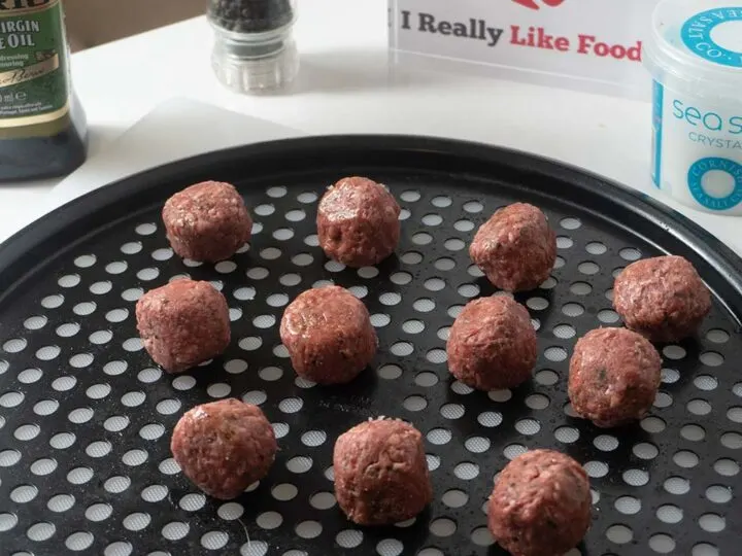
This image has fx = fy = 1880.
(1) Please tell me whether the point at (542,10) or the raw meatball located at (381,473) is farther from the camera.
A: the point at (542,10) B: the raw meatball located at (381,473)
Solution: A
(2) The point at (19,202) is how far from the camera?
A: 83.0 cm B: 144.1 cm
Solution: A
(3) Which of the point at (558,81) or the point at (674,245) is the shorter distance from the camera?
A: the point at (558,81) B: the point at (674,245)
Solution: B
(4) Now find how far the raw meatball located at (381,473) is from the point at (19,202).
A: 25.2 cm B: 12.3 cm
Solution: A
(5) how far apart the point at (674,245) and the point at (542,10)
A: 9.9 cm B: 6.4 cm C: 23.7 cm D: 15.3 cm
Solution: D
